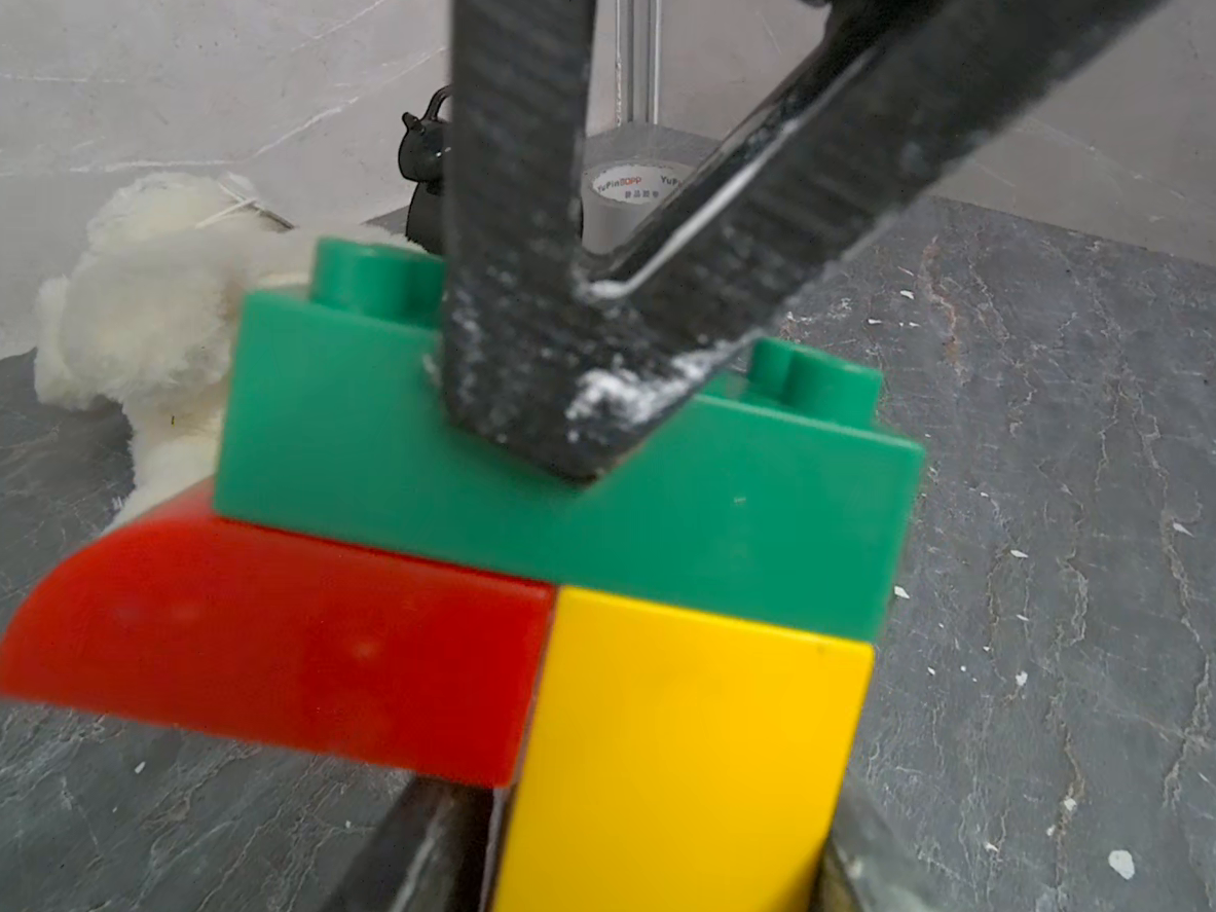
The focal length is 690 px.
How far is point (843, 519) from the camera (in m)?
0.067
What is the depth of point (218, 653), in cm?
6.3
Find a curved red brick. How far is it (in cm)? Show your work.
Position in the image: (286, 639)
Endpoints: (45, 578), (539, 670)
Span in pixels = √((539 − 45)² + (670 − 578)²) = 502 px
Real span ≈ 4.5 cm
Depth = focal length × real span ÷ span in pixels = 690 × 4.5 ÷ 502 = 6.2 cm
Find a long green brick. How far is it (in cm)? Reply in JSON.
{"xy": [562, 523], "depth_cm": 6.5}
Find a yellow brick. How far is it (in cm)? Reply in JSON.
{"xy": [680, 789], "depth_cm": 6.9}
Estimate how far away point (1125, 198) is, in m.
0.573
